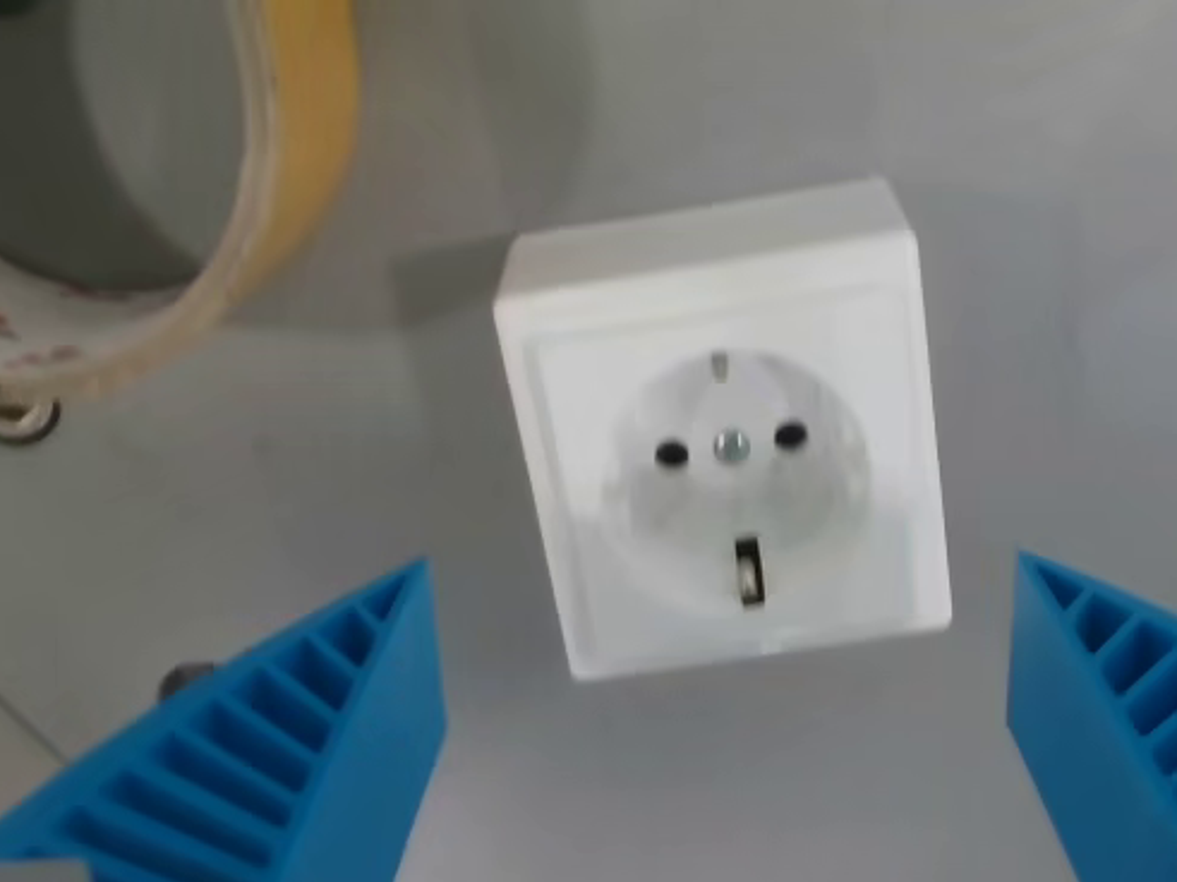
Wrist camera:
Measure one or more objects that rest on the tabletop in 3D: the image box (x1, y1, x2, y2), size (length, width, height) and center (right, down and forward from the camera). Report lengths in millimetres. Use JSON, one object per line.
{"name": "white power socket", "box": [496, 180, 952, 678], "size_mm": [61, 59, 50], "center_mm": [22, -4, 233]}

